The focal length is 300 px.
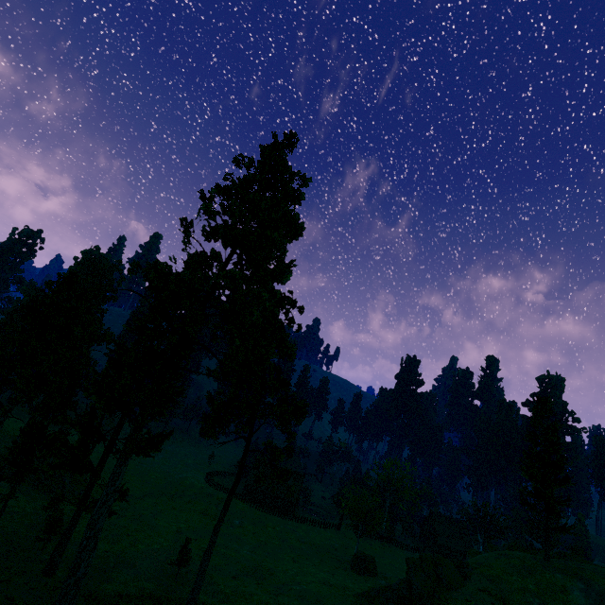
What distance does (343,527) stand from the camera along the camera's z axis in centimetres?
6512

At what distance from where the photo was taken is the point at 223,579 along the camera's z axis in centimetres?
3378

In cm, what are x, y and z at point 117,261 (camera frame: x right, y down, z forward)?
(-3767, -838, 6166)

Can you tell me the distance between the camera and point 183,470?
2783 inches

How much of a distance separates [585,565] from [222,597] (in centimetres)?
3683

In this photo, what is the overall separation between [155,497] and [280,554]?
74.9 feet

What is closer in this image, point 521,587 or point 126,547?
point 521,587

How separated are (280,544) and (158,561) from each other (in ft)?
72.2

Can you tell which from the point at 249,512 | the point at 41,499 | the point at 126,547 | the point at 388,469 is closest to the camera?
the point at 126,547

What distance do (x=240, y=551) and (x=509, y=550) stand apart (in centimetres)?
3329

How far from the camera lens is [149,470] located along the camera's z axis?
6334 cm

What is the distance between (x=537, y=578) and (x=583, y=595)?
3291 millimetres

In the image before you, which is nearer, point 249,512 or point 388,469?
point 249,512

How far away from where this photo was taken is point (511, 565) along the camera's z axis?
29.7 meters

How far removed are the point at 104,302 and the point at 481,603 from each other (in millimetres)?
69727

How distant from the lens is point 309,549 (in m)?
49.2

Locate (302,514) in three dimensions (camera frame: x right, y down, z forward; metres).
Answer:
(0.11, 49.20, 70.12)

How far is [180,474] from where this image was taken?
6612 centimetres

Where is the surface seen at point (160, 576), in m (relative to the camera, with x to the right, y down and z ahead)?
(-14.55, 27.99, 30.94)

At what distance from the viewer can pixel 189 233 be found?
2389 cm

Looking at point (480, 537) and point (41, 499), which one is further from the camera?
point (480, 537)

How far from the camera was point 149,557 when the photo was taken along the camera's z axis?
3422 centimetres

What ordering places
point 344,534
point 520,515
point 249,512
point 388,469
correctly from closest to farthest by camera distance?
point 249,512
point 344,534
point 388,469
point 520,515
